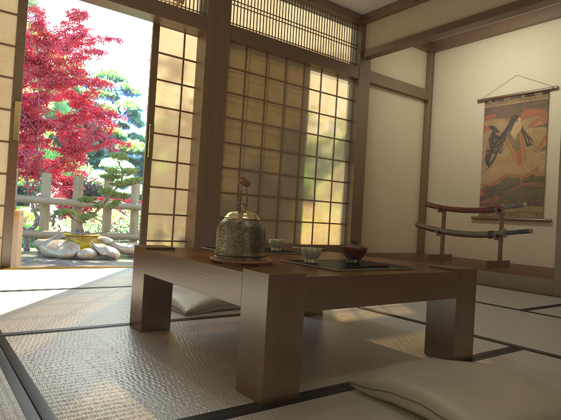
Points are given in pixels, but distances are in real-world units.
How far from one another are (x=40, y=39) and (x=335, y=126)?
3816mm

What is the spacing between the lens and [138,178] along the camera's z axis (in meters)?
6.26

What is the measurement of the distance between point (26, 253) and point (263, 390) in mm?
5517

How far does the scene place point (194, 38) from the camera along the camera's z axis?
472 centimetres

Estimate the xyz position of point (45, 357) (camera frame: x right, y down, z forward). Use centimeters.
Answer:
(-77, 48, 159)

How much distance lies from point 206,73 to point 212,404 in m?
3.80

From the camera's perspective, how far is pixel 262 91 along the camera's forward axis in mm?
5076

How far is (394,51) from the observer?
219 inches

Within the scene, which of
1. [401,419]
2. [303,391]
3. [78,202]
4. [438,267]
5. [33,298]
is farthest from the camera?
[78,202]

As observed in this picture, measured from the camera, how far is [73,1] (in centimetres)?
988

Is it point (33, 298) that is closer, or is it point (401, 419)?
point (401, 419)

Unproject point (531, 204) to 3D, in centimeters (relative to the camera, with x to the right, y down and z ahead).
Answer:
(283, -6, 549)

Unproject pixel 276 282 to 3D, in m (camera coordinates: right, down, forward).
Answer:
(-0.01, 0.20, 1.31)

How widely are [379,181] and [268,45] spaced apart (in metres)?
2.25

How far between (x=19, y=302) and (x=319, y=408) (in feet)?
5.97

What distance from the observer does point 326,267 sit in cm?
161

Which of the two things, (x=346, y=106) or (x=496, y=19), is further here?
(x=346, y=106)

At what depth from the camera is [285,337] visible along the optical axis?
133cm

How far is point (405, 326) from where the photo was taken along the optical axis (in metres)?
2.40

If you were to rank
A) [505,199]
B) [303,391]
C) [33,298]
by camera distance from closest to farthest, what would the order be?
1. [303,391]
2. [33,298]
3. [505,199]

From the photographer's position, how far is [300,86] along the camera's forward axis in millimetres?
5376

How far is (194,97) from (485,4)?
291 centimetres
